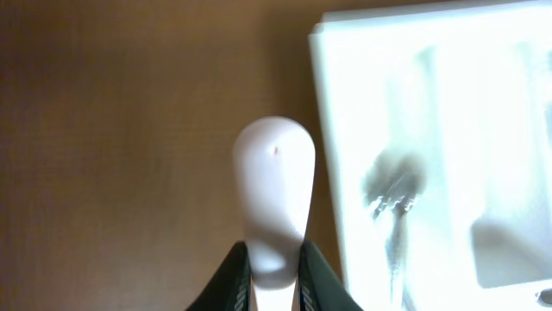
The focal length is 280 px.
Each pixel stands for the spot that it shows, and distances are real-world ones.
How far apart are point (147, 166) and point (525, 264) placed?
1.095 feet

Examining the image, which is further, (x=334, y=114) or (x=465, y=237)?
(x=465, y=237)

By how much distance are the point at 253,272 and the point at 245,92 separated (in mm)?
185

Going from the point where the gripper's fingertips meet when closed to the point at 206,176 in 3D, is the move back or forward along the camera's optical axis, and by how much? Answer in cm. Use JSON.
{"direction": "forward", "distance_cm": 15.5}

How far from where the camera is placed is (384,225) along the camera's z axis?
10.18 inches

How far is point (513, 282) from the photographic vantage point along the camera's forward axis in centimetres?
21.7

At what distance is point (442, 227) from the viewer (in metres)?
0.222

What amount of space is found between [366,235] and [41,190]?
0.290m

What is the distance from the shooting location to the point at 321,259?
0.252 ft

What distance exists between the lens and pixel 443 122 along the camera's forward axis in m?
0.257

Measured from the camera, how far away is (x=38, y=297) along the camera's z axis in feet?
0.797

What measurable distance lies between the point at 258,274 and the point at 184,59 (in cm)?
21.3

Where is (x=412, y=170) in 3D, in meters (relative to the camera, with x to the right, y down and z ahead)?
(0.118, 0.013, 0.241)

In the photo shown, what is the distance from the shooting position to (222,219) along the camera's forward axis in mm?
251

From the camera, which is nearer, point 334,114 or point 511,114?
point 334,114

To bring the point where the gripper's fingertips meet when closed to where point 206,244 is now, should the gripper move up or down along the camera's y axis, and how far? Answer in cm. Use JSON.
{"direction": "down", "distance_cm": 4.6}

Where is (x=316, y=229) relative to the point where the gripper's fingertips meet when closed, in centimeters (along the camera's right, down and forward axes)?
(3.7, 3.3, 16.1)

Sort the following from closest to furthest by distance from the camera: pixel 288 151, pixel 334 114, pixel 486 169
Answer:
pixel 288 151 < pixel 334 114 < pixel 486 169

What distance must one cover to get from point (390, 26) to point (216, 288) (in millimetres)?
218

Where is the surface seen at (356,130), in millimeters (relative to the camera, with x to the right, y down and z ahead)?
(73, -24, 256)

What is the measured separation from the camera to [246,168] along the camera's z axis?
75mm

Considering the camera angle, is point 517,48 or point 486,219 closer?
point 517,48

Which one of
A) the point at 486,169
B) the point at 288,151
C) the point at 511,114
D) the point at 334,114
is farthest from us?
the point at 486,169

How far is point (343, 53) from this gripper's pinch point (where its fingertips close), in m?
0.170

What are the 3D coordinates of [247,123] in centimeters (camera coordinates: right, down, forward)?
(-2.7, -2.9, 25.3)

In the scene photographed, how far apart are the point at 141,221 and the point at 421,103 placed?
0.848 feet

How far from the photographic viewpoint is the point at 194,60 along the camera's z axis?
0.820 ft
